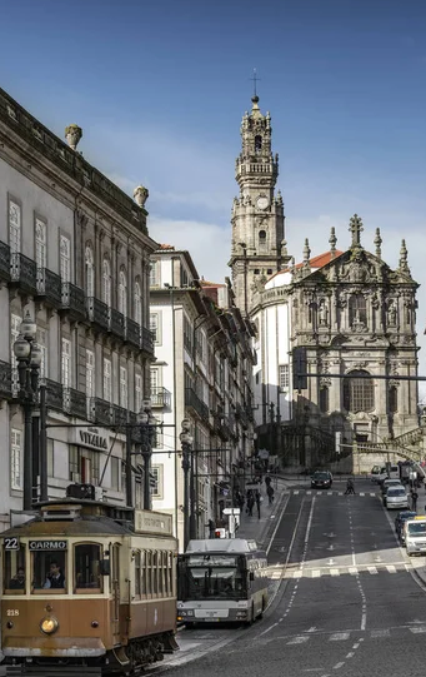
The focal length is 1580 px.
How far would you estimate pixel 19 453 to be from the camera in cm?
5103

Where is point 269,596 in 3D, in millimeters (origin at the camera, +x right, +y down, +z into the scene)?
(2334, 10686, 65855)

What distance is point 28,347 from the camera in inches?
1230

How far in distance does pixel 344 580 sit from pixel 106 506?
46.0 meters

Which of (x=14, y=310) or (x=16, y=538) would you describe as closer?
(x=16, y=538)

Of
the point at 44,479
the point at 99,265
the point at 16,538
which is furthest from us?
the point at 99,265

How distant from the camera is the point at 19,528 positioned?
2826 cm

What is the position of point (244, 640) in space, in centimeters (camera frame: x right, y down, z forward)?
(81, 785, 4138)

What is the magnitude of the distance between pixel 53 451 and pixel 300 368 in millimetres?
17836

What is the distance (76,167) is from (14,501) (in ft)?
48.5

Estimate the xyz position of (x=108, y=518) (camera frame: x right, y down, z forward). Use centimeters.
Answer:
(-191, 327, 2883)

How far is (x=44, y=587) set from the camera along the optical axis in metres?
27.5

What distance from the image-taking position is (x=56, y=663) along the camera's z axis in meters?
27.0

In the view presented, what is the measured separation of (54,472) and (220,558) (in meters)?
8.00

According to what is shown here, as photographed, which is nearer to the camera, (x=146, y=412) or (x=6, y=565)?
(x=6, y=565)

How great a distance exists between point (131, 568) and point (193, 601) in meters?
19.7

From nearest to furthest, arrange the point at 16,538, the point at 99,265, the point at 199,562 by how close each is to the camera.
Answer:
the point at 16,538 → the point at 199,562 → the point at 99,265

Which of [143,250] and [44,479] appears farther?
[143,250]

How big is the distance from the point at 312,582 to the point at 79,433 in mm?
20278

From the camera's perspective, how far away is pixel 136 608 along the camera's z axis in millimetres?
29118

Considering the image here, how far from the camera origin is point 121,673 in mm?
28952

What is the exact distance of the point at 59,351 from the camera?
56.2 meters

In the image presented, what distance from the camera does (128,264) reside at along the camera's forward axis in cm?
6724
